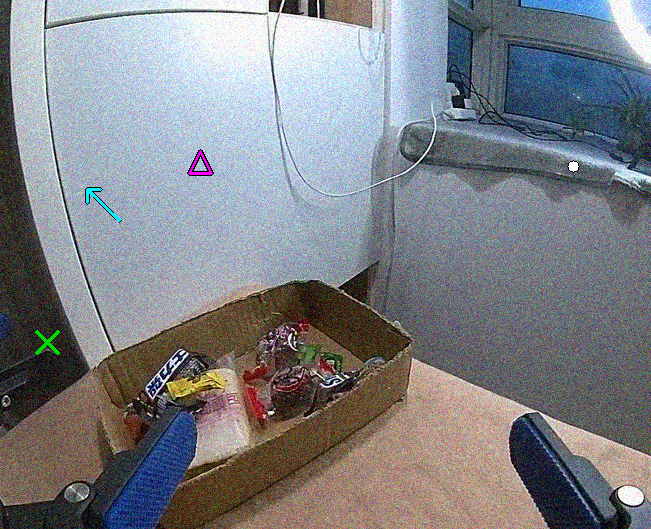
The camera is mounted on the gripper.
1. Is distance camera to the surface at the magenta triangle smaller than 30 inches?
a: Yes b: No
a
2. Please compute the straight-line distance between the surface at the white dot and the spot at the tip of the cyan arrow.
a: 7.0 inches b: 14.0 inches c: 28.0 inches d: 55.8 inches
c
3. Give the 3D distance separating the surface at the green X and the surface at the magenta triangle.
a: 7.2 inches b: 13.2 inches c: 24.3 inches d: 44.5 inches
b
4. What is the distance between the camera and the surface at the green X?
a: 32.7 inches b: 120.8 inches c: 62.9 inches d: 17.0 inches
d
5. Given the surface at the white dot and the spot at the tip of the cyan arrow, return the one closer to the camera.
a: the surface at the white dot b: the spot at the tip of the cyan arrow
b
